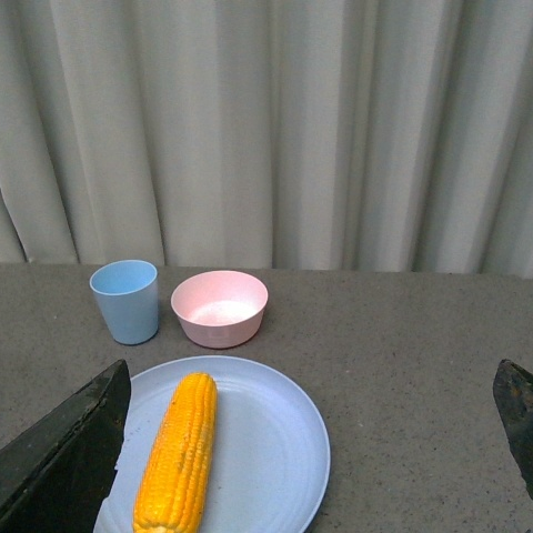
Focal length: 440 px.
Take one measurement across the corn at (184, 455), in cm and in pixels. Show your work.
Real size ≈ 4.7 cm
Endpoints: (153, 450), (209, 459)
Size in pixels = √((209 - 153)² + (459 - 450)²) = 57 px
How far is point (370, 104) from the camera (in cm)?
60.9
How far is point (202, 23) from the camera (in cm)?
51.9
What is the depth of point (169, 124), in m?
0.60
